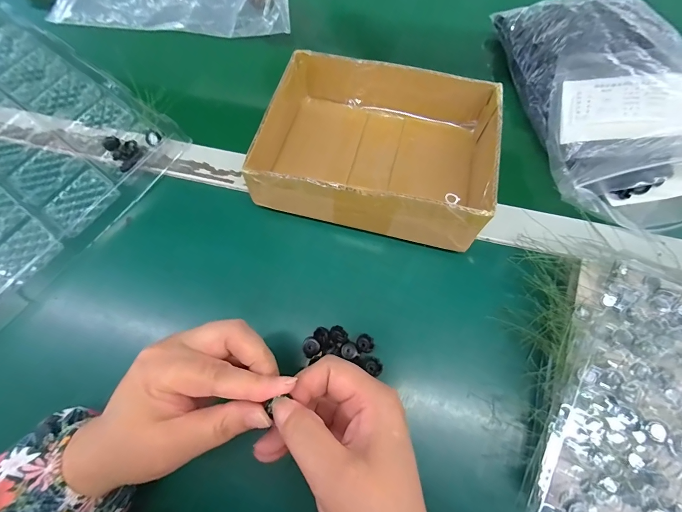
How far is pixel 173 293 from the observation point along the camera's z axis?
326 millimetres

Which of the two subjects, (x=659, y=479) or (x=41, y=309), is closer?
(x=659, y=479)

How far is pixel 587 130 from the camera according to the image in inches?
12.34

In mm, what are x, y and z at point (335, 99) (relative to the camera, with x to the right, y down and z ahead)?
(-6, -177, 369)

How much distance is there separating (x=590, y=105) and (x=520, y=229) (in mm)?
148

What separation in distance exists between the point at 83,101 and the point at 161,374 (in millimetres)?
363

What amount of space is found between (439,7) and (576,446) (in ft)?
1.983

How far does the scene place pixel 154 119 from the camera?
33.0cm

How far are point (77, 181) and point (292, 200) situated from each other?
0.232 meters

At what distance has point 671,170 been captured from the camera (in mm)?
318

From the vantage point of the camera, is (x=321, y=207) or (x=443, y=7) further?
(x=443, y=7)

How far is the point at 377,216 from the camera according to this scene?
272 millimetres

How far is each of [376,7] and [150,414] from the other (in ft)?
2.062

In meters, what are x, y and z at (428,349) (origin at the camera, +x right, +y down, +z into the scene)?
(0.077, 0.082, 0.287)

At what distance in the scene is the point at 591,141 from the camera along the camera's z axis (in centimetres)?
30.6

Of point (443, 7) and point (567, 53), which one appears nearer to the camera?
point (567, 53)

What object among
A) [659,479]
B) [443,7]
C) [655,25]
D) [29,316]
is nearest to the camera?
[659,479]

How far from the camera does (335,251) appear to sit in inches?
12.33

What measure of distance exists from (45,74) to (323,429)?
499mm

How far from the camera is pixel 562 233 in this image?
287mm

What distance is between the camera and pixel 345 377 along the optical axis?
0.608 ft

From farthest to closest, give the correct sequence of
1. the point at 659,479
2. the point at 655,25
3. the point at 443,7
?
the point at 443,7, the point at 655,25, the point at 659,479

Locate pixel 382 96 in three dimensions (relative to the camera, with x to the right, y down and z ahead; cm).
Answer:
(4.5, -17.3, 35.5)
